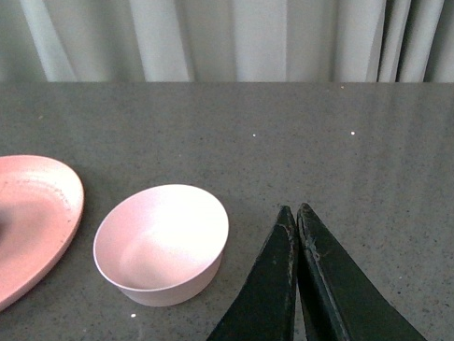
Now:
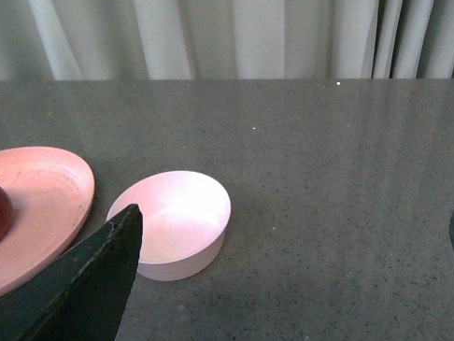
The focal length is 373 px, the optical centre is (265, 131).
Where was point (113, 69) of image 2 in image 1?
[108, 70]
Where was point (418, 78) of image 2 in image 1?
[426, 82]
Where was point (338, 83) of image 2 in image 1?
[342, 87]
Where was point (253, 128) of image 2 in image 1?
[253, 135]
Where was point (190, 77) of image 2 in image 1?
[187, 79]
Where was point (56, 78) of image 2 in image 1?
[49, 79]
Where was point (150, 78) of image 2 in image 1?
[147, 79]
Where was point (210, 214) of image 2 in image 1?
[206, 234]
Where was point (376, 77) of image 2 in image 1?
[382, 80]
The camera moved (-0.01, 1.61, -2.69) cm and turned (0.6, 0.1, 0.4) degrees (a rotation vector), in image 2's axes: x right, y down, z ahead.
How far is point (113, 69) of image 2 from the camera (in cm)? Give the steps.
Same point in image 1: (108, 70)
Lens distortion: small
Without the rotation = (108, 70) rotated by (-0.6, -0.1, -0.4) degrees = (107, 75)
Shift in x = 107 - 113 = -6 px, too small to triangulate
Estimated depth: about 74.0 cm
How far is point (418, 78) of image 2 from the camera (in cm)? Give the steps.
Same point in image 1: (426, 82)
Lens distortion: small
Without the rotation = (426, 82) rotated by (-0.6, -0.1, -0.4) degrees = (425, 85)
Shift in x = 425 - 418 = 7 px, too small to triangulate
Estimated depth: about 72.5 cm
